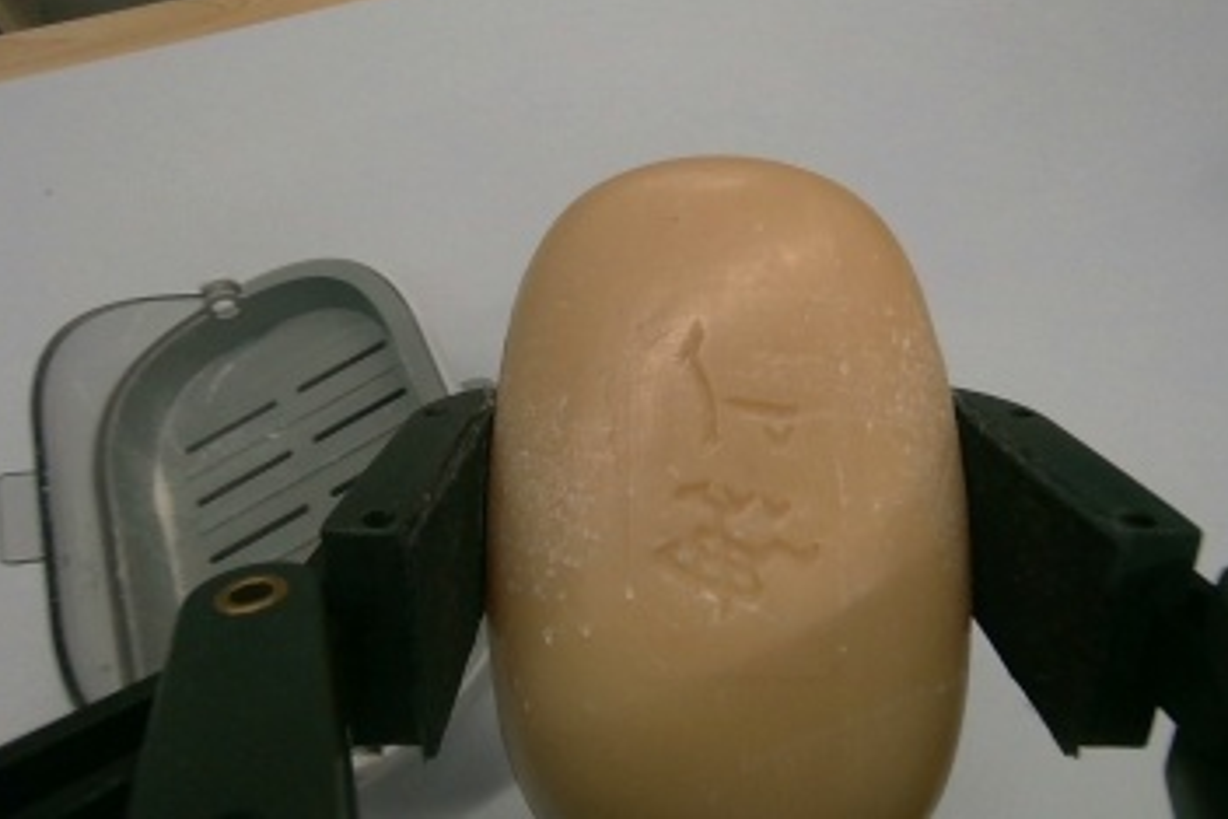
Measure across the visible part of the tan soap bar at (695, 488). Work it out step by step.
Real span ≈ 5.0 cm
Edge pixels: (495, 488), (960, 488)
Span in the image = 960 − 495 = 465 px
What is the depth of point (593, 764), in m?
0.07
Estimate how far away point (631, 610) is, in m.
0.07
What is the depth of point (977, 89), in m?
0.35
